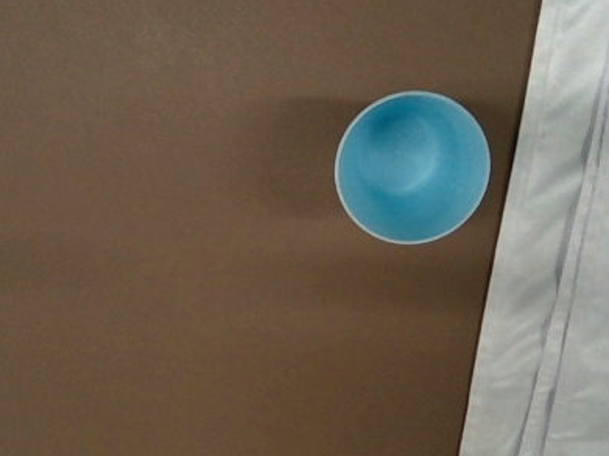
how far behind the spot at pixel 123,25, depth-wise, is the spot at pixel 145,417? Roughly is fine.

6 centimetres.

What depth does the camera see the spot at pixel 483,447 at? Roughly is fine.

43 centimetres.

Q: distance between the spot at pixel 572,179 and the spot at pixel 284,455? Roughly is fine.

28 centimetres.

Say the depth of the spot at pixel 223,221. Roughly is fine.

40 centimetres.

what depth is the spot at pixel 136,293 at
Roughly is fine.

42 centimetres.

